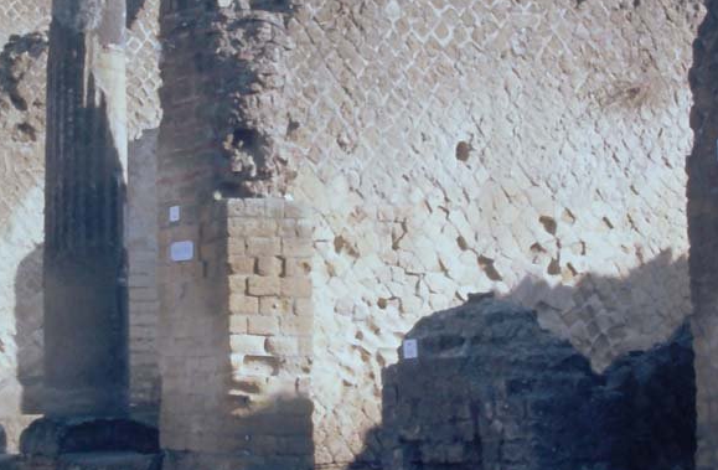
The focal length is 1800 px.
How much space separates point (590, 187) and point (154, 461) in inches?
145

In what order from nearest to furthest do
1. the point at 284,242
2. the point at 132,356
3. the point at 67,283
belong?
1. the point at 284,242
2. the point at 67,283
3. the point at 132,356

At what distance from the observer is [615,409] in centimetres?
844

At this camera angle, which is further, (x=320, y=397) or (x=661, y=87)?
(x=661, y=87)

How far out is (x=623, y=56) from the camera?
42.2 feet

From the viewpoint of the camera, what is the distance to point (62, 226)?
12.6 m

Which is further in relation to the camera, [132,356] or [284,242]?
[132,356]

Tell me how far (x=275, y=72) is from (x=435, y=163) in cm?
140

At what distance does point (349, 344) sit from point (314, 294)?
1.29 feet

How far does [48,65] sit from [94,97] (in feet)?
1.47

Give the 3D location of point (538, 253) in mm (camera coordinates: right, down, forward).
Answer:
(1214, 125, 12198)

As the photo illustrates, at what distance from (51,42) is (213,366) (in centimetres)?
349

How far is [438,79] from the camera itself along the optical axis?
11.8m

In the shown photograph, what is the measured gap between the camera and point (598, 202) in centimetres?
1261

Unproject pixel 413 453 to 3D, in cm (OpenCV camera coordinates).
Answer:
(26, 106, 878)

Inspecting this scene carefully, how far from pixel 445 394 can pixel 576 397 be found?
0.69m

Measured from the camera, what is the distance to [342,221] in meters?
11.1

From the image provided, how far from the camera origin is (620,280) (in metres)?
12.7

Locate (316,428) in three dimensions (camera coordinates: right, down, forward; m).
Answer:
(-0.25, 1.16, 10.80)

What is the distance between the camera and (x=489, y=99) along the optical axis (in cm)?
1208

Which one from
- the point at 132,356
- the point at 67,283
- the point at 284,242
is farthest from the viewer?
the point at 132,356

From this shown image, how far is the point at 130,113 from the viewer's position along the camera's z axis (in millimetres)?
16942

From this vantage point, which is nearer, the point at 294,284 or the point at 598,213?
the point at 294,284
